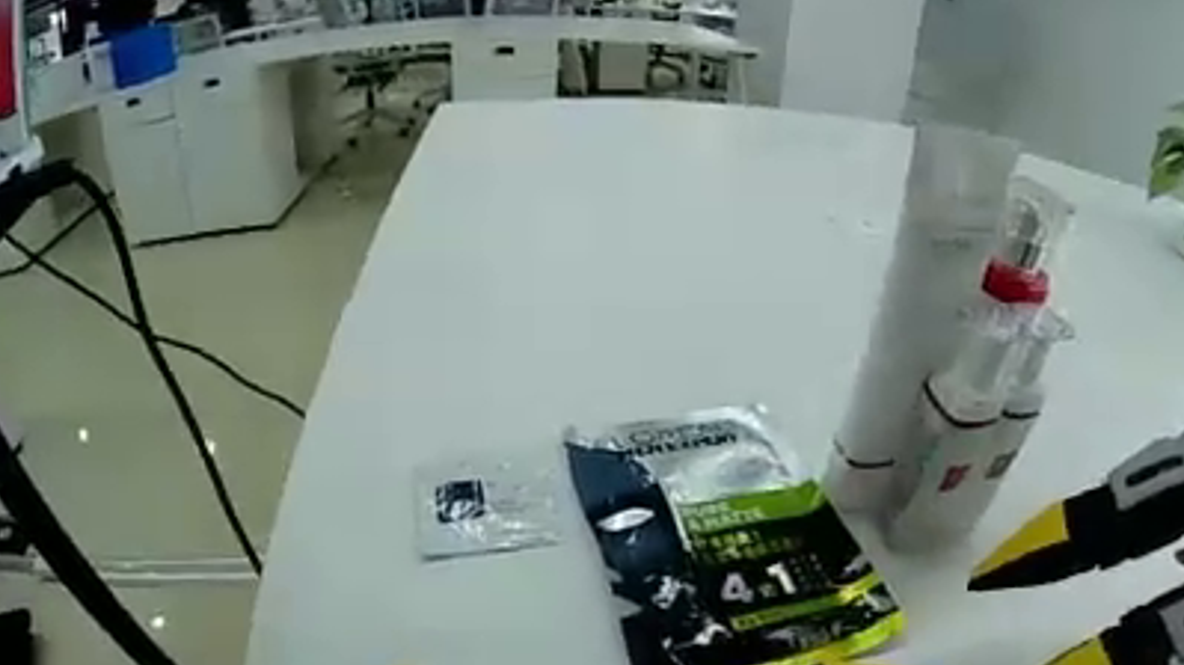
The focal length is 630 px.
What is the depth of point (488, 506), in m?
0.281
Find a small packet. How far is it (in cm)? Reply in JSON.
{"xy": [479, 506], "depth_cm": 28.1}
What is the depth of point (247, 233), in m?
2.122
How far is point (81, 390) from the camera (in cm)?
134.2
